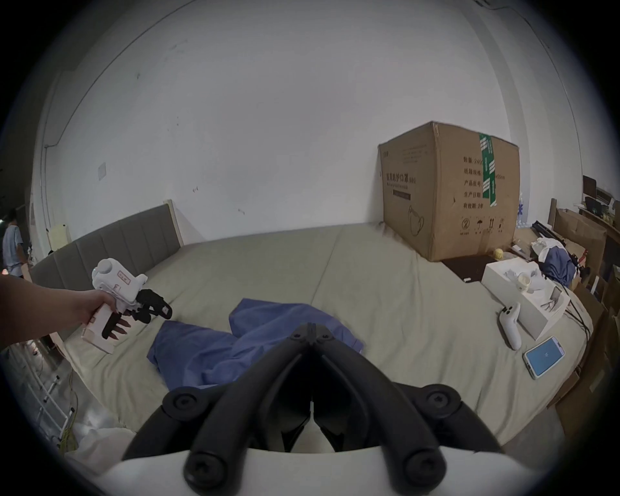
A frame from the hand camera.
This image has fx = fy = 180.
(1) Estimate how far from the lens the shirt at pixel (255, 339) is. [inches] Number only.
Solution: 13.7
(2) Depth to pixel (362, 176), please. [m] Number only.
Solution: 1.056
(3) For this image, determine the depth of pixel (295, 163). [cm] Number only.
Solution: 104.5
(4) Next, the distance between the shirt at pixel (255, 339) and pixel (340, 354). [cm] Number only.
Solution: 33.7
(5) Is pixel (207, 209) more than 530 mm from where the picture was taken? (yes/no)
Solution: Yes.
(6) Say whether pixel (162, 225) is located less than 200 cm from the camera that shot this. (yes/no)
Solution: Yes.
